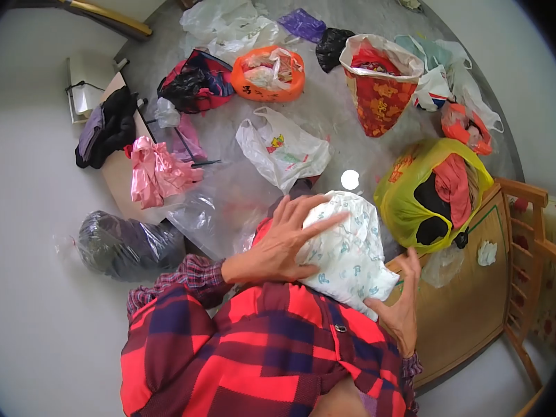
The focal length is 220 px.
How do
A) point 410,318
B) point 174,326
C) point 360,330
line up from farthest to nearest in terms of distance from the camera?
1. point 410,318
2. point 360,330
3. point 174,326

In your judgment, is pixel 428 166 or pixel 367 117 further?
pixel 367 117

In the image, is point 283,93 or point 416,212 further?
point 283,93

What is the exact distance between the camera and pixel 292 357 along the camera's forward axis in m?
0.160

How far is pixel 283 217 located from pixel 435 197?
685 mm

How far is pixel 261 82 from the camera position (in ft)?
2.957

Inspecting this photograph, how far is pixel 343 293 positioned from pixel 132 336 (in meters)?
0.303

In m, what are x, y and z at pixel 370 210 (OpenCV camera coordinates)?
(0.207, 0.003, 0.450)

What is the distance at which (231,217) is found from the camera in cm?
90.5

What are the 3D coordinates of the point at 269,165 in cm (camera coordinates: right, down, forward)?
(-3.7, -19.9, 98.7)

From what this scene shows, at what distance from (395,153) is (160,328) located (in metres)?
1.272

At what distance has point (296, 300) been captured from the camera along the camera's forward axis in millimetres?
224

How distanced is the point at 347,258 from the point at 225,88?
1.158 metres

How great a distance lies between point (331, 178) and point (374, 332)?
1035 millimetres

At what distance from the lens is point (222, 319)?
0.234m

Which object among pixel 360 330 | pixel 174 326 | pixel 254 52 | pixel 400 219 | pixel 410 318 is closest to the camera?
pixel 174 326

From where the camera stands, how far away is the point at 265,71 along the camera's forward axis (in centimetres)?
87.7

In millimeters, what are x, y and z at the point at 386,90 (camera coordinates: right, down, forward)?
(420, -452, 656)

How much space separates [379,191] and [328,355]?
3.472 feet

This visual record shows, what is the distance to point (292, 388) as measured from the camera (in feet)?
0.404

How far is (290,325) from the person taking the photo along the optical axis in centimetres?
19.4

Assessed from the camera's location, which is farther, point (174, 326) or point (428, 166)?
point (428, 166)

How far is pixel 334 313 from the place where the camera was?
255mm
